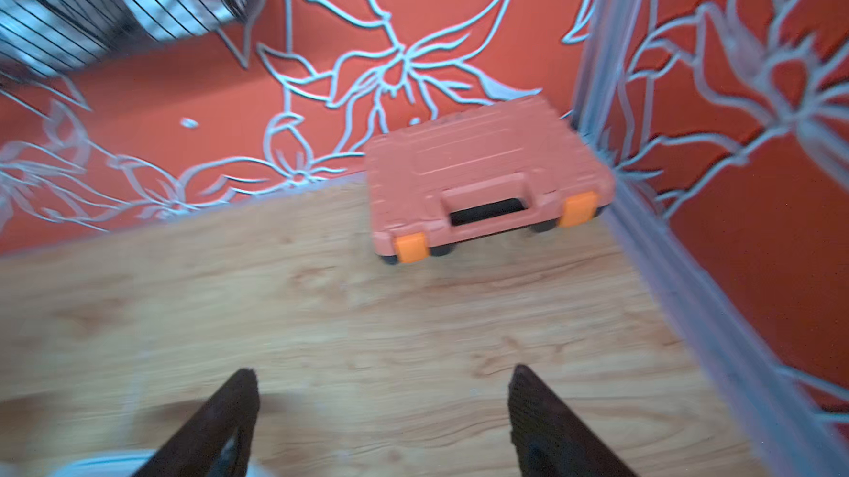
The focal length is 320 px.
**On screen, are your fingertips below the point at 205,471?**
no

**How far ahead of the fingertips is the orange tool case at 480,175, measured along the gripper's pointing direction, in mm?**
approx. 295 mm

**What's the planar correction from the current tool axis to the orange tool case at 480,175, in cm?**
right: 11.3 cm, then down: 5.8 cm

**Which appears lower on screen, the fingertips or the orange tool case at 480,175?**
the fingertips

